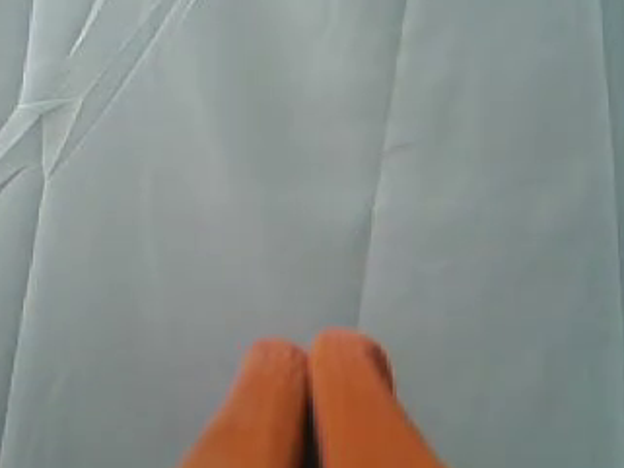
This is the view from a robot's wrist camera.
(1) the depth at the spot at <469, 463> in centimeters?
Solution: 68.9
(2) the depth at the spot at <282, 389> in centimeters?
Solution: 10.3
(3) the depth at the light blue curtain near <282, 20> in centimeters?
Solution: 67.5
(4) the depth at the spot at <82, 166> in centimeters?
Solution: 69.3
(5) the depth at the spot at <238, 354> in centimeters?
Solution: 69.3
